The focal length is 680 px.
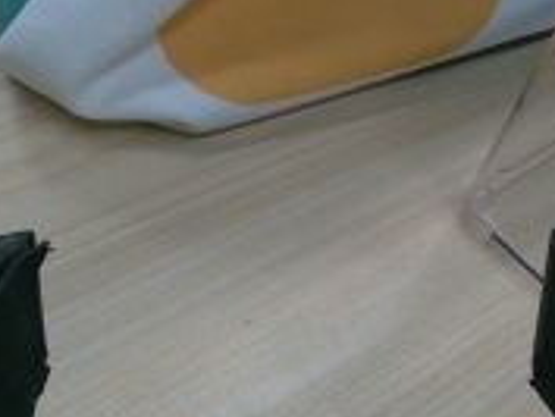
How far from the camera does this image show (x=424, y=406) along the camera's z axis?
156mm

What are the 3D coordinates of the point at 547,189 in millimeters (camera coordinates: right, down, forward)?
(68, -5, 176)

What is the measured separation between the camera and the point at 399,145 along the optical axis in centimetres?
21.2

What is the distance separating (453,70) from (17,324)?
19.3 centimetres

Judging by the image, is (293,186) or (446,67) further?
(446,67)

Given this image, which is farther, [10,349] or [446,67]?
[446,67]

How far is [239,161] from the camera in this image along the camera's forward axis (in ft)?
0.643

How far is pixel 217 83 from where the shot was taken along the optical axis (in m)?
0.193

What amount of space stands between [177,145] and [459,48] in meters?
0.096

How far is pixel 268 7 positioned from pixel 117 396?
112 millimetres

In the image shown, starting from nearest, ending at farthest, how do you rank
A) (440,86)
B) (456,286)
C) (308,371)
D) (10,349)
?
(10,349)
(308,371)
(456,286)
(440,86)

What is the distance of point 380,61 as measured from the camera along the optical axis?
0.209 m

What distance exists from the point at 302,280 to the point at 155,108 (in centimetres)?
6.3

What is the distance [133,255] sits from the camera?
169 mm

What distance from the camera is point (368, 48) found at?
0.207 m

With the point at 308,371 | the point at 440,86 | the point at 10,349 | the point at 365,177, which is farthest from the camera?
the point at 440,86

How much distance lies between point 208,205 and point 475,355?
0.078 metres

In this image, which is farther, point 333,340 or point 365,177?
point 365,177

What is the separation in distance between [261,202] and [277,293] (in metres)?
0.030

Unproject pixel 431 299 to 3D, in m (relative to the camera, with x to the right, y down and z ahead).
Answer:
(0.039, 0.023, 0.176)

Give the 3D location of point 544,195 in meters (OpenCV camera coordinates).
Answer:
(0.068, -0.003, 0.178)

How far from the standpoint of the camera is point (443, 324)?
0.171m

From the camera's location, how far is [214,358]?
154 millimetres
